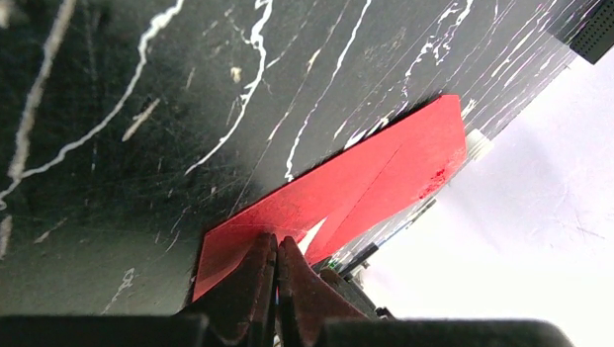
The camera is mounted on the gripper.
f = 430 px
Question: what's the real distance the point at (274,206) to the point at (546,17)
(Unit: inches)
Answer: ~6.7 inches

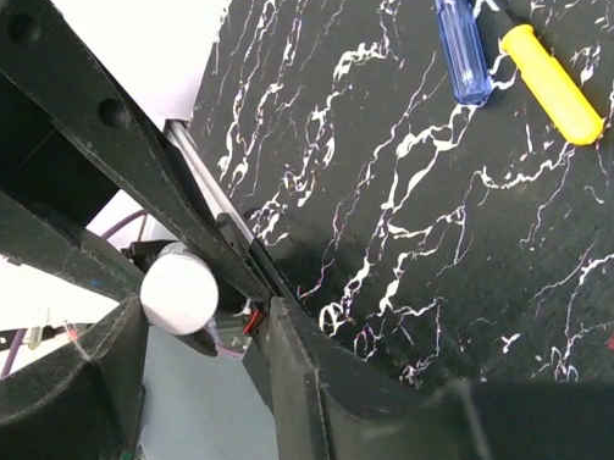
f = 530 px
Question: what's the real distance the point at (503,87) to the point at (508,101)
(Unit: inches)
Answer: ~0.4 inches

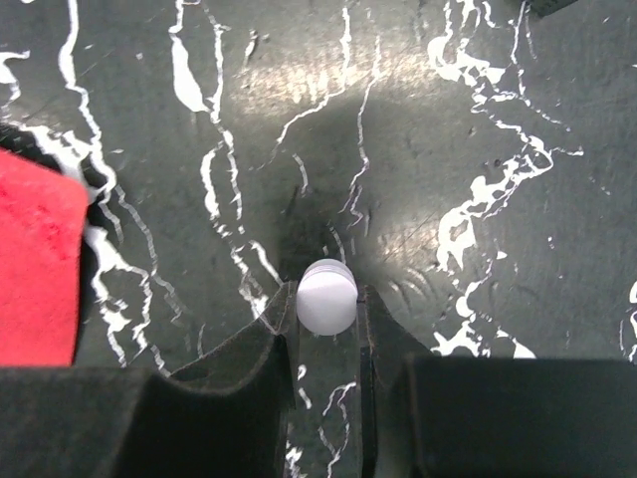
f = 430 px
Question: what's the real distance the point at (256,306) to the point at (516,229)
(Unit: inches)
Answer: ~4.7 inches

